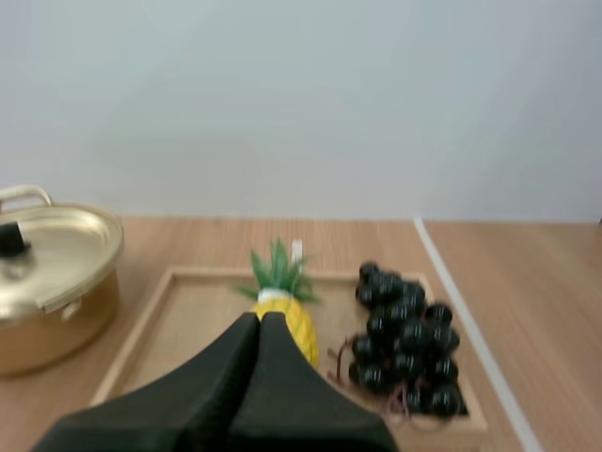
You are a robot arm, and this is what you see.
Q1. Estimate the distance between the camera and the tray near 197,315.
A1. The depth is 33.4 centimetres.

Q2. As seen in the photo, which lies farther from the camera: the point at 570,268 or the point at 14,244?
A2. I think the point at 570,268.

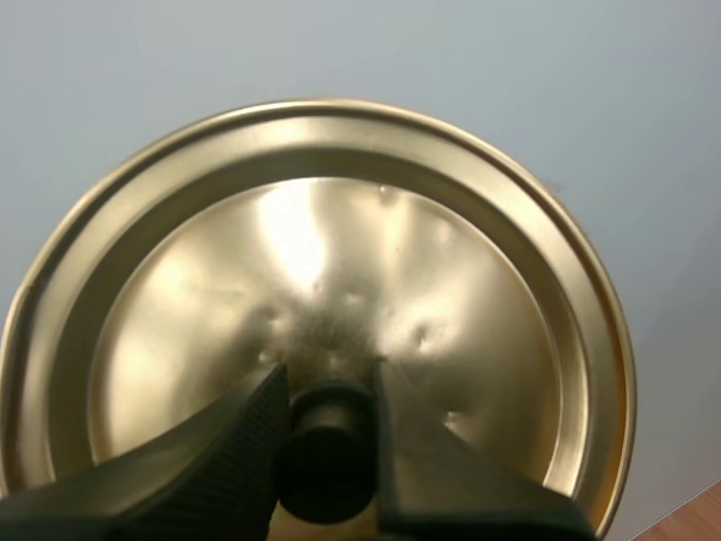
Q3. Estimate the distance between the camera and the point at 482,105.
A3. The depth is 31.6 centimetres.

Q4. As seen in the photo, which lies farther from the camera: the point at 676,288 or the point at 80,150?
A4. I think the point at 676,288.

